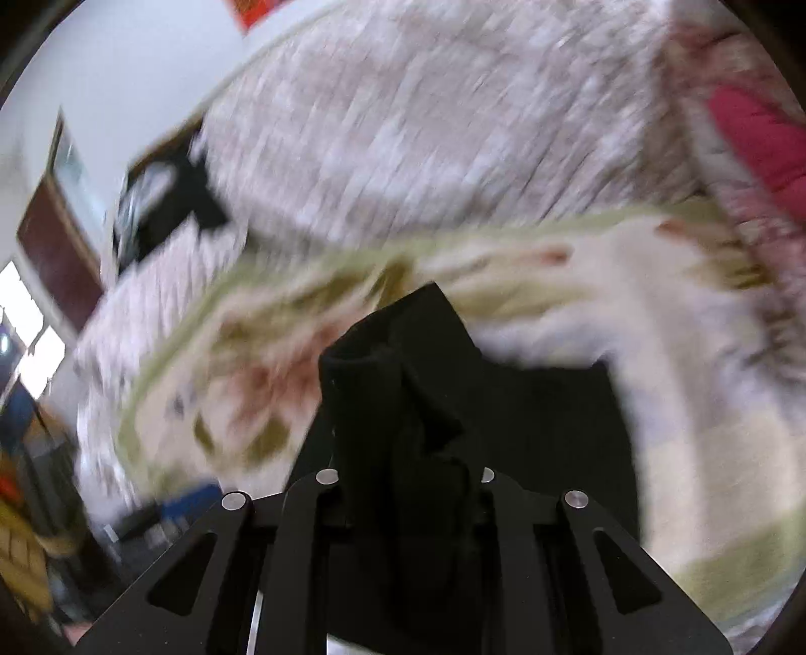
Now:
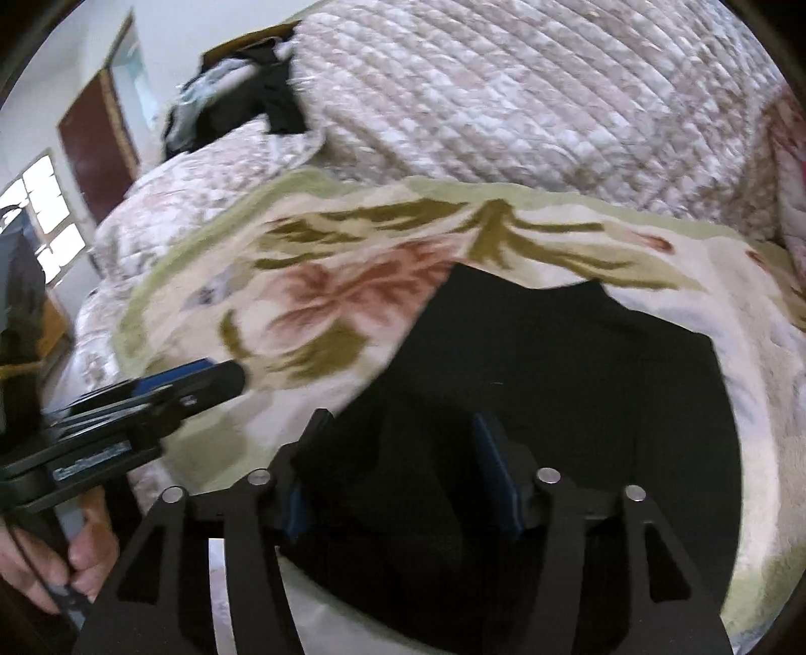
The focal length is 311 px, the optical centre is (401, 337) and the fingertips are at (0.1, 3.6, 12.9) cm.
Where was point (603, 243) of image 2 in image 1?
[488, 281]
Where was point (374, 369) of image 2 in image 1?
[296, 451]
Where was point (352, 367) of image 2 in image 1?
[283, 451]
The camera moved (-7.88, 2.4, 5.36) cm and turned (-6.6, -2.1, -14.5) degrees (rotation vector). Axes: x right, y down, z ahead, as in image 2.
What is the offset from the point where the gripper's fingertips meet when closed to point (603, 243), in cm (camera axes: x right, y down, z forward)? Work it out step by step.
Same point in image 1: (488, 281)
Lens distortion: too large to triangulate
Estimated depth ≈ 24.4 cm
Right of the camera ≈ 19.6 cm
Down from the camera ≈ -9.1 cm
From the fingertips = (right, down, depth) − fingertips = (19.6, -9.1, 24.4) − (0.1, 3.6, 12.9) = (19.5, -12.7, 11.5) cm
Would closing now pinch that exact spot? no
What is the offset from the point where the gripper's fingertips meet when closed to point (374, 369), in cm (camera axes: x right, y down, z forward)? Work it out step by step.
Same point in image 1: (296, 451)
Lens distortion: too large to triangulate
Estimated depth ≈ 19.7 cm
Right of the camera = (x − centre x) × depth ÷ focal length = (374 − 401) × 19.7 ÷ 311 = -1.7 cm
Down from the camera = (y − centre y) × depth ÷ focal length = (369 − 337) × 19.7 ÷ 311 = 2.0 cm
From the fingertips = (right, down, depth) − fingertips = (-1.7, 2.0, 19.7) − (0.1, 3.6, 12.9) = (-1.8, -1.6, 6.8) cm
Would closing now pinch that exact spot? no
